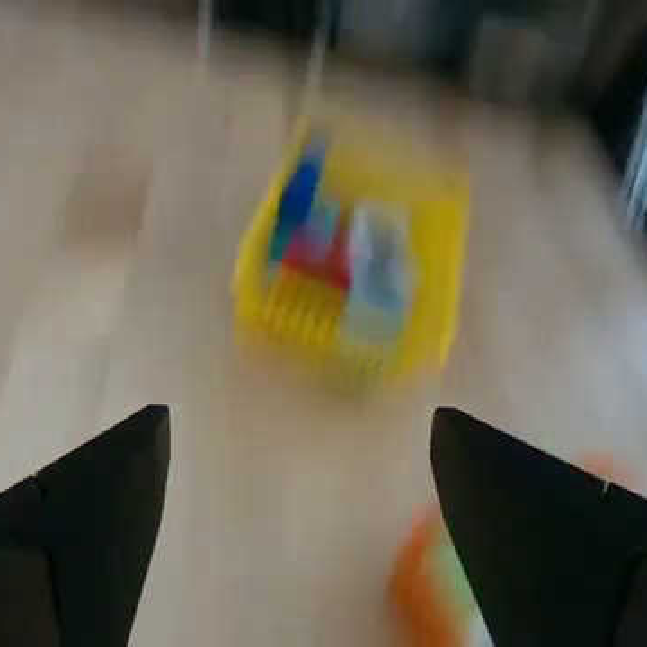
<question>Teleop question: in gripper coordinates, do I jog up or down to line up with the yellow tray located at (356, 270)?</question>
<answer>You'd move down.</answer>
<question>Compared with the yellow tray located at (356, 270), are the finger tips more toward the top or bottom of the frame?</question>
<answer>The finger tips are closer to the bottom edge than the yellow tray located at (356, 270).</answer>
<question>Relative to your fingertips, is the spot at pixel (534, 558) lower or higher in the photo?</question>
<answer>The spot at pixel (534, 558) is lower in the photo.</answer>
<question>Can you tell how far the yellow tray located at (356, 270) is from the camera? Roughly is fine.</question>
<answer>Roughly 31 cm from the viewpoint.</answer>
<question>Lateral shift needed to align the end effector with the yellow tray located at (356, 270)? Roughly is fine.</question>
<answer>From here, 5 cm right.</answer>
